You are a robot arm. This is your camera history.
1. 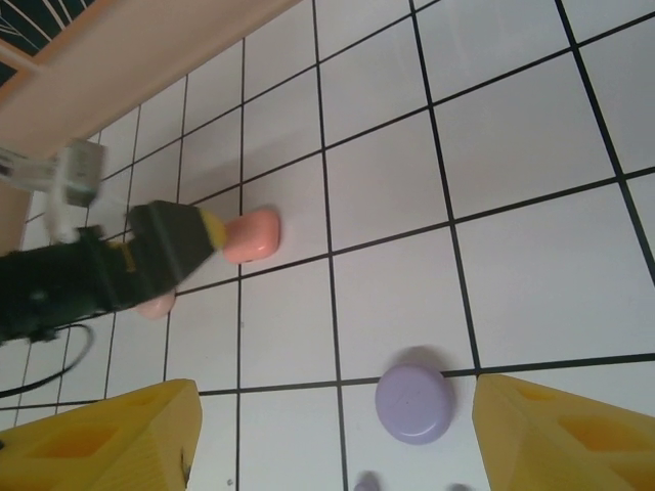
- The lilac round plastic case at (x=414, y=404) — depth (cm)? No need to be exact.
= 25
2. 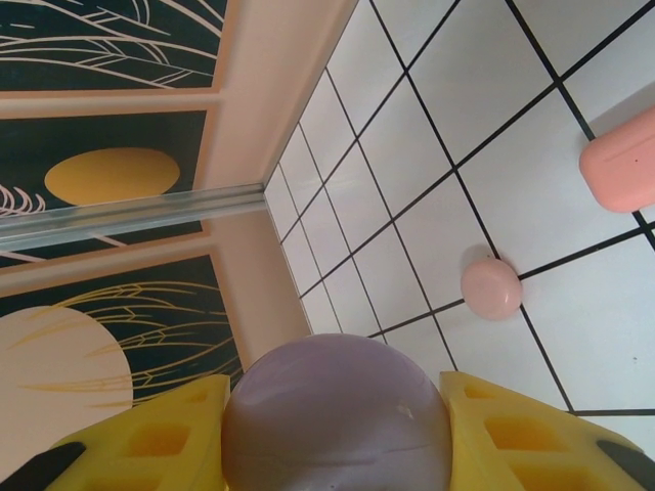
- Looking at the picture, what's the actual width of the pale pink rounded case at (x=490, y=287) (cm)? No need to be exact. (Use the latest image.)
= 4
